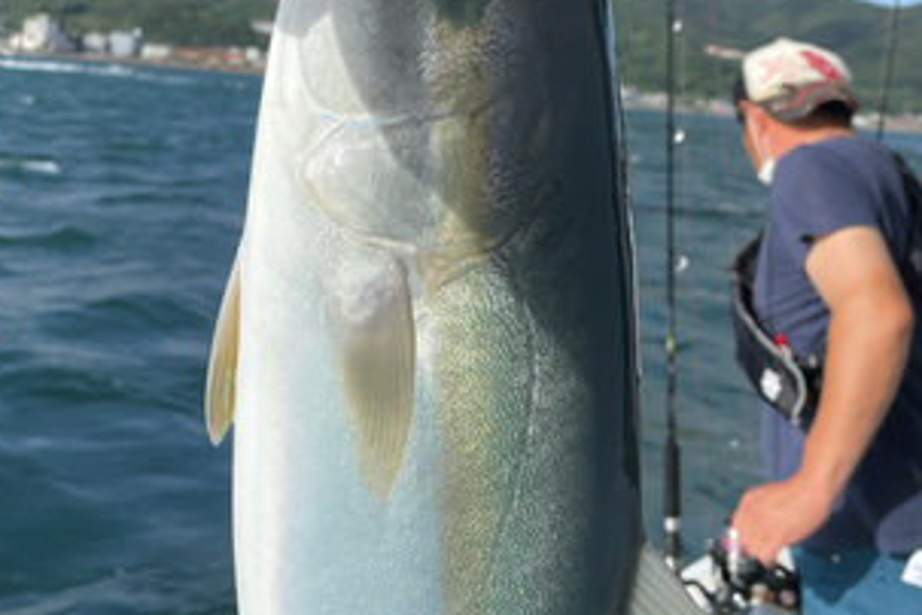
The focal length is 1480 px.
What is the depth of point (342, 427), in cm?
105.3
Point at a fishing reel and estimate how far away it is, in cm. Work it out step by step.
Location: (743, 586)
Edges: (695, 583), (798, 604)
Span in pixels = √((798 - 695)² + (604 - 583)²) = 105 px
Actual span ≈ 16.2 cm
Distance = focal length · actual span / span in pixels = 1480 · 16.2 / 105 = 228.3 cm
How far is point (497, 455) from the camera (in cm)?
106.5
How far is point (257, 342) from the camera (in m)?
1.070
